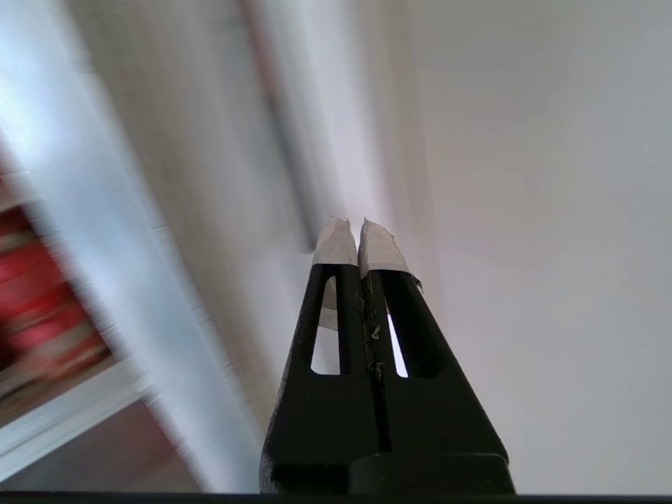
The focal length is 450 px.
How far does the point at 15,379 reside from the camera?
623 millimetres

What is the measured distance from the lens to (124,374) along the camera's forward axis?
641 mm

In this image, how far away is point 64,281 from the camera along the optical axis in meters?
0.603

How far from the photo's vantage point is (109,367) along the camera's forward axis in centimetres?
62.9

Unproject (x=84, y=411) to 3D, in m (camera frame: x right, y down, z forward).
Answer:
(-0.361, 0.229, 0.626)

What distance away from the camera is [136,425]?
677mm

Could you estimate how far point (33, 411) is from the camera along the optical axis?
1.932ft

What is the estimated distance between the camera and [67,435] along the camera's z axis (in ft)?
2.045

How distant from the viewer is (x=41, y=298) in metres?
0.589

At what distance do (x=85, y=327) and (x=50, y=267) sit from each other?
104mm

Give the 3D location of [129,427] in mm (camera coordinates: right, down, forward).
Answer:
(-316, 268, 671)

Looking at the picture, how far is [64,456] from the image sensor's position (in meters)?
0.631

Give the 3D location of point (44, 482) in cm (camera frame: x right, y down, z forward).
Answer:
(-41.9, 33.1, 62.2)
